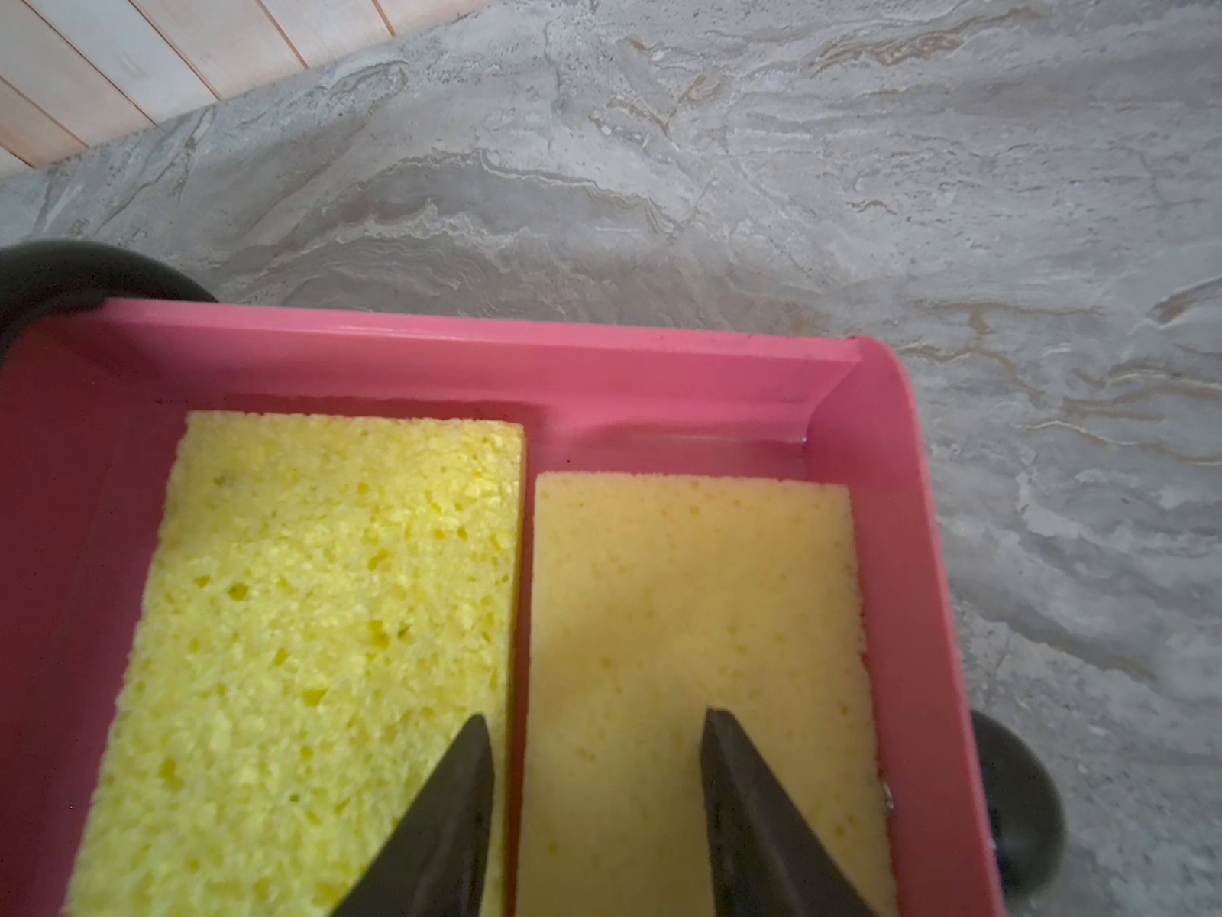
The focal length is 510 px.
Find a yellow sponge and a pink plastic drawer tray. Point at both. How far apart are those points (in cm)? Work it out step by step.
Yellow sponge: at (319, 657), depth ≈ 10.3 cm
Pink plastic drawer tray: at (18, 616), depth ≈ 10.1 cm
Difference in the image plane ≈ 5.9 cm
Depth difference = 10.3 - 10.1 = 0.2 cm
Total distance = √(difference in the image plane² + depth difference²) = √(5.9² + 0.2²) = 5.9 cm
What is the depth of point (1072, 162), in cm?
16.6
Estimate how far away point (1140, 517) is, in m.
0.135
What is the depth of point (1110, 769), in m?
0.122
